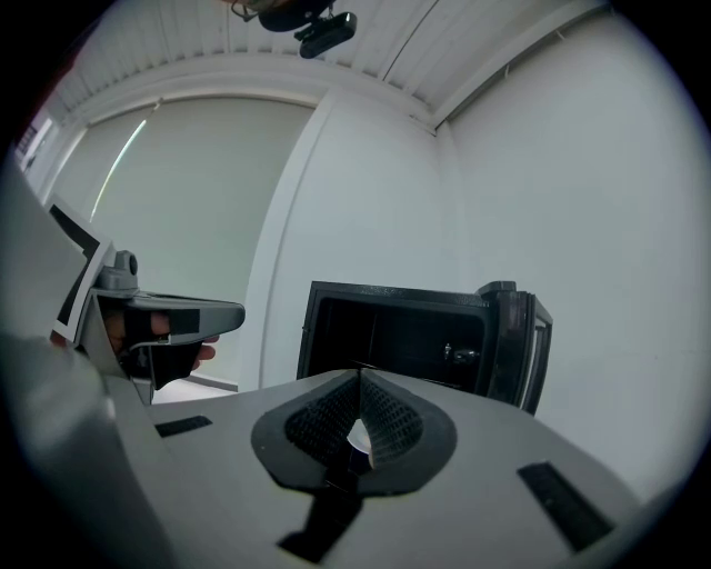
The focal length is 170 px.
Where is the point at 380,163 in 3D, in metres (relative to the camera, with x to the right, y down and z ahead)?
(0.149, -0.755, 0.915)

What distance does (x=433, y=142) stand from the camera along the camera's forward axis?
1137 mm

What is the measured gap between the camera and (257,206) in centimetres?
85.4

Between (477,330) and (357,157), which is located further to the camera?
(357,157)

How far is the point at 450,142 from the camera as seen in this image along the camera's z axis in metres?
1.035

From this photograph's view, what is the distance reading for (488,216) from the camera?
30.35 inches

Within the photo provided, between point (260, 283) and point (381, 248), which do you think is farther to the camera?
point (381, 248)

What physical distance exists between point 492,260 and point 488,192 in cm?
42.8

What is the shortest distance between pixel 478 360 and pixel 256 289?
769mm

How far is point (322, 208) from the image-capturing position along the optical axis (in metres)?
0.775

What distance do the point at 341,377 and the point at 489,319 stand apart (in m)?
0.240

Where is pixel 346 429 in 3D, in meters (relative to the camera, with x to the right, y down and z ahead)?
(-0.007, 0.093, 0.088)

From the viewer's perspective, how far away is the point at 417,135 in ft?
3.538

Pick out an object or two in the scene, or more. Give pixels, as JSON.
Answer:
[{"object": "open fridge", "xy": [401, 332]}]

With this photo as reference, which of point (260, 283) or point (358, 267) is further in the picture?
point (358, 267)

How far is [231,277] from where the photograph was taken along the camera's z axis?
0.788 meters

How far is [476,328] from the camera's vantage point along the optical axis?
0.811 ft
